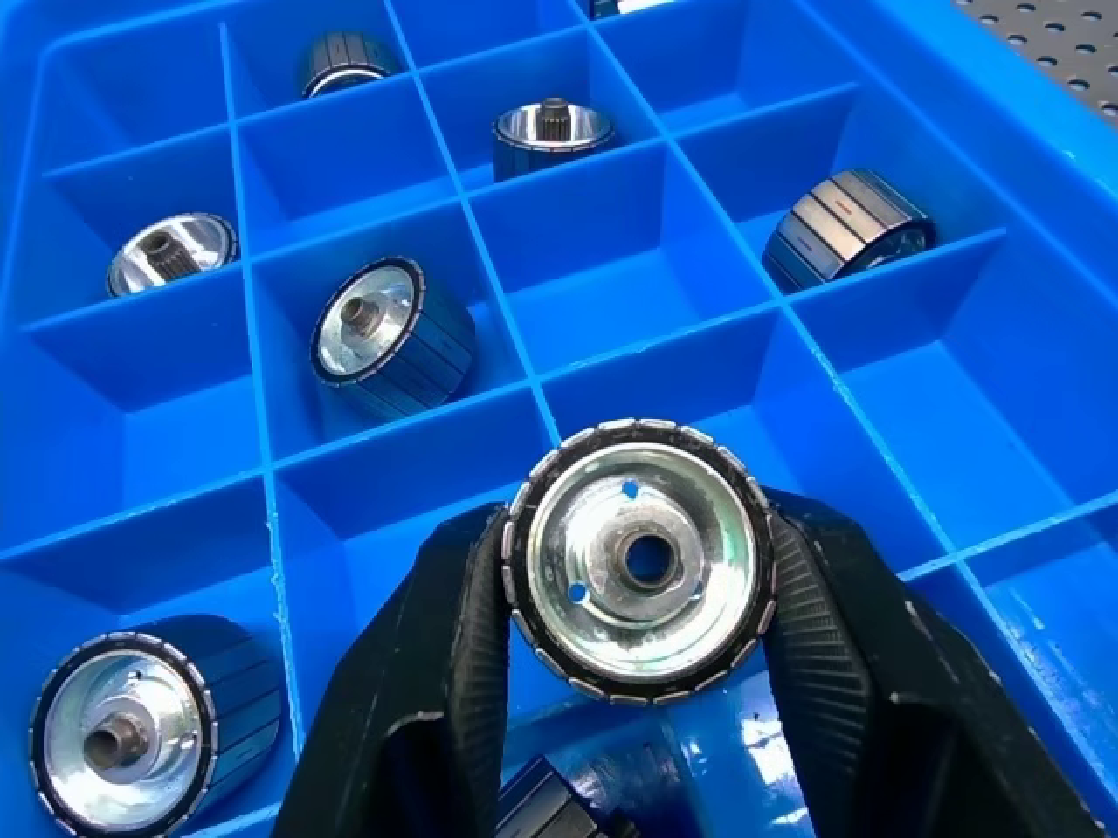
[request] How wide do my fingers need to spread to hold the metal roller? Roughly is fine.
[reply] 4cm
